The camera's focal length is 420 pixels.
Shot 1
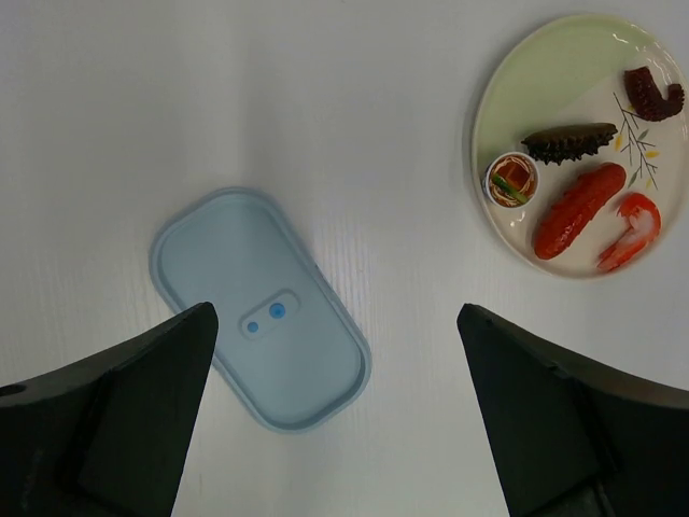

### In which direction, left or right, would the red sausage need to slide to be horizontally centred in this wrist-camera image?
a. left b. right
a.

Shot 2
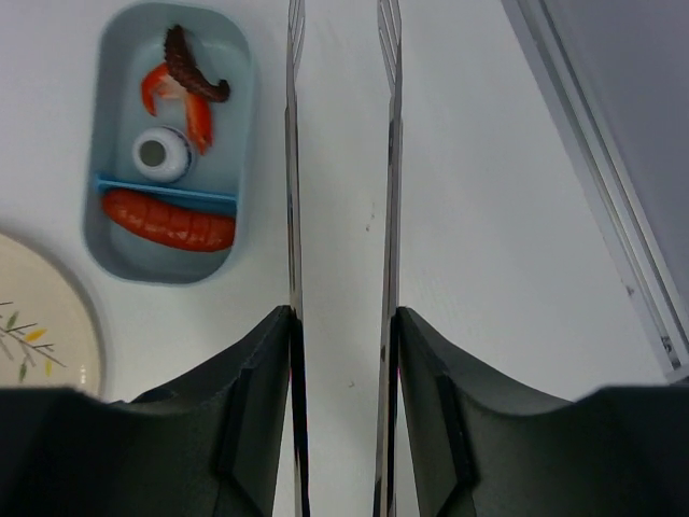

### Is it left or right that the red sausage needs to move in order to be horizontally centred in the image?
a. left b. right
b.

